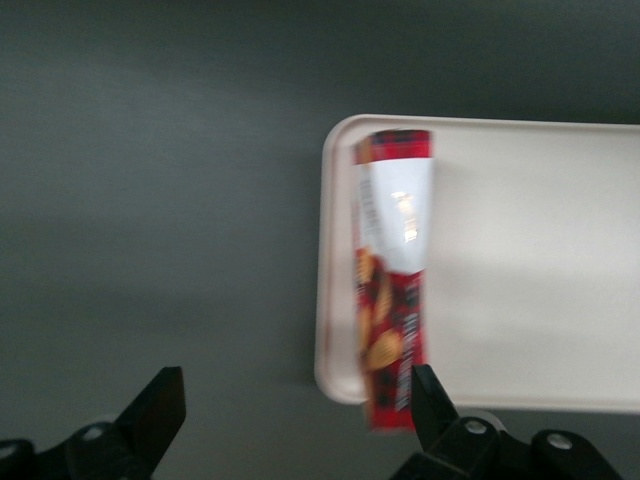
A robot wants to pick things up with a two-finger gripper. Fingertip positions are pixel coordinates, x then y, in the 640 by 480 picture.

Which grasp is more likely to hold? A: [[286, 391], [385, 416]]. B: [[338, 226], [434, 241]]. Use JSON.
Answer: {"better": "B", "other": "finger_hits_object"}

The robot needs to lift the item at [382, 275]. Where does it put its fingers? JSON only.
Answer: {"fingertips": [[345, 277], [429, 277]]}

